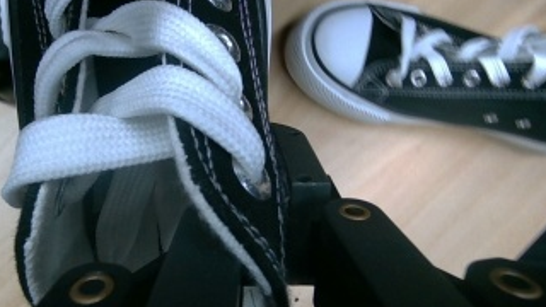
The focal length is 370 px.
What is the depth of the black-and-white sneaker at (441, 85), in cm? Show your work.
Physical size ≈ 6.8 cm
Endpoints: (436, 120), (451, 24)
Size in the image = √((451 - 436)² + (120 - 24)²) = 97 px
Depth = focal length · physical size / size in the image = 370 · 6.8 / 97 = 25.9 cm
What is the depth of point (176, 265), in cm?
6.4
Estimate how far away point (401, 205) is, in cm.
29.8
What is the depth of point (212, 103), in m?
0.07
